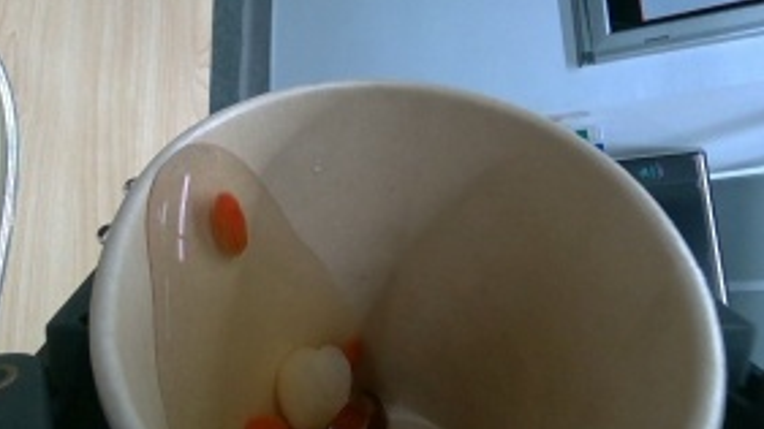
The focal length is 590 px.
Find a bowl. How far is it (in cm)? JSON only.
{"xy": [463, 245], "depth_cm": 11.3}
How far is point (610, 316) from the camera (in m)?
0.085
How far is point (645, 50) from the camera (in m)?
1.307
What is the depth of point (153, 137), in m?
0.433
